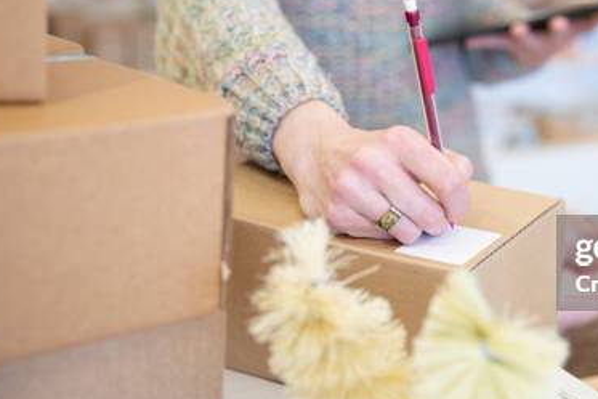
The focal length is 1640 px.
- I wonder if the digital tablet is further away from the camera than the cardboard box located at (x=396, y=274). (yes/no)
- yes
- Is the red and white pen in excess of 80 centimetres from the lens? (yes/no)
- yes
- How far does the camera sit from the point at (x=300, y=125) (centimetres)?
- 115.3 centimetres
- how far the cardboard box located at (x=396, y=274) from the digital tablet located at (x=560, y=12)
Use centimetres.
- 56.7 centimetres
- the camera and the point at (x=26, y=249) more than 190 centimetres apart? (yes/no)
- no
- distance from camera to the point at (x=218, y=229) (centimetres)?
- 93.3 centimetres
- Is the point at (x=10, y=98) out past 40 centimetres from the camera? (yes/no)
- yes
